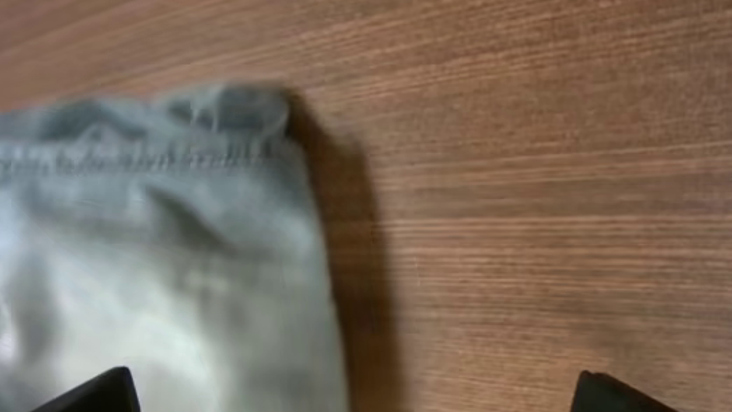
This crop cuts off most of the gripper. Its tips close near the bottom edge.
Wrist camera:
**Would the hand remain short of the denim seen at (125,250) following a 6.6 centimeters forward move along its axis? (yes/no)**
yes

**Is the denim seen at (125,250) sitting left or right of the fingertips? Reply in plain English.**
To line up with the denim seen at (125,250), the gripper must shift left.

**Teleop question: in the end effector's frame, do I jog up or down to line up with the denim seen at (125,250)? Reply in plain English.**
In the end effector's frame, pointing straight at the denim seen at (125,250) requires the gripper to move down.

